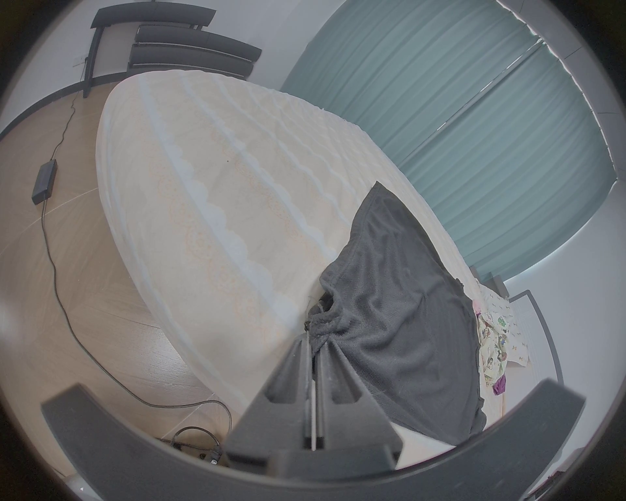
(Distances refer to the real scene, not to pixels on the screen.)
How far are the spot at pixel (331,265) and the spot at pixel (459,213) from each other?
Roughly 69.7 inches.

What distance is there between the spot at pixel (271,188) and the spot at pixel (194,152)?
Roughly 3.5 inches.

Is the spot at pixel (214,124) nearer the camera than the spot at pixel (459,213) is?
Yep.

